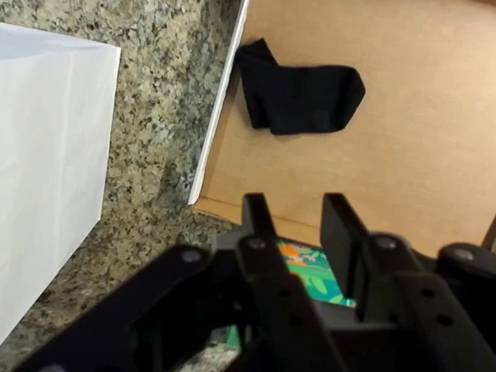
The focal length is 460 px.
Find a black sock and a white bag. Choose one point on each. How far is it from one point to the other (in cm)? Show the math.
Black sock: at (306, 100), depth ≈ 55.0 cm
White bag: at (18, 163), depth ≈ 33.9 cm
Difference in the image plane ≈ 26.8 cm
Depth difference = 55.0 - 33.9 = 21.1 cm
Straight-line distance = √(difference in the image plane² + depth difference²) = √(26.8² + 21.1²) = 34.1 cm
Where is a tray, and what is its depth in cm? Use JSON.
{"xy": [418, 144], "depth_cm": 56.5}
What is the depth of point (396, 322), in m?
0.10
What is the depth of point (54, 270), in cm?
45.9
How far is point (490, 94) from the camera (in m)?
0.54
